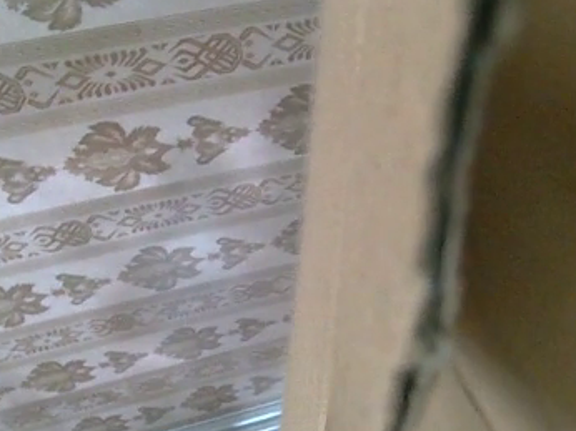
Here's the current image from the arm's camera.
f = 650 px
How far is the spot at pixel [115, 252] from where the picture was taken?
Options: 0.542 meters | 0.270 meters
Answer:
0.542 meters
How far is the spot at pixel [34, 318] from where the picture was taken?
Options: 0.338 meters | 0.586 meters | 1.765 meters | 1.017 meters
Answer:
0.586 meters
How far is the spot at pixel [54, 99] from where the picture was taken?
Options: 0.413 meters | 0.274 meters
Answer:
0.413 meters
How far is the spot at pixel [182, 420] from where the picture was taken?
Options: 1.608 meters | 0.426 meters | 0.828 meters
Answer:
0.828 meters
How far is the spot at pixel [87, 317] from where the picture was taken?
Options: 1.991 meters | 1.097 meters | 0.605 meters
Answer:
0.605 meters
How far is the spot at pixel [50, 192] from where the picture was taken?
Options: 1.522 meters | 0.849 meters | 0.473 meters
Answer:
0.473 meters
